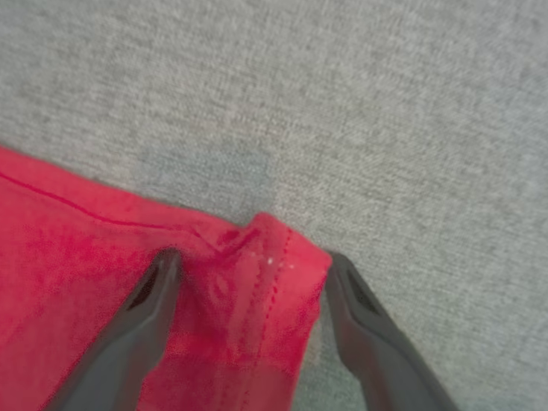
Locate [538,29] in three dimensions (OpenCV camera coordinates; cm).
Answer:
(6.9, -4.6, 10.3)

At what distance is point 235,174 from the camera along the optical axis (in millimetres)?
94

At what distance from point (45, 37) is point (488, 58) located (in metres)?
0.112

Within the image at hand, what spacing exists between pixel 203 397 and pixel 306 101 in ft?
0.271

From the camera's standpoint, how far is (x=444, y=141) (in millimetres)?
101

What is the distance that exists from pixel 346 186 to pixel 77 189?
0.224ft

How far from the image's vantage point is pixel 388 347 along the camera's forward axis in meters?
0.074

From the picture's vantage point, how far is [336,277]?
0.306 ft

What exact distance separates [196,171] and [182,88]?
21mm

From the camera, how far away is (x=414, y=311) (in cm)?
10.4

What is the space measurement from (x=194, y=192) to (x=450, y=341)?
0.083 meters

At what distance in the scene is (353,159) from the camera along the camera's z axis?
9.8cm

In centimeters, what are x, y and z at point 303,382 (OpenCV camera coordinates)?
(0.8, 5.0, 10.1)

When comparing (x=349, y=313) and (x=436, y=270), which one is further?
(x=436, y=270)

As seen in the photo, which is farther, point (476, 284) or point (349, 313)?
point (476, 284)

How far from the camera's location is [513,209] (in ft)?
0.346

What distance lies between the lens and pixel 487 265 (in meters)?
0.106

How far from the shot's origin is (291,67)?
9.4cm

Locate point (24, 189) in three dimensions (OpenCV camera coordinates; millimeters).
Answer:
(-62, -4, 85)
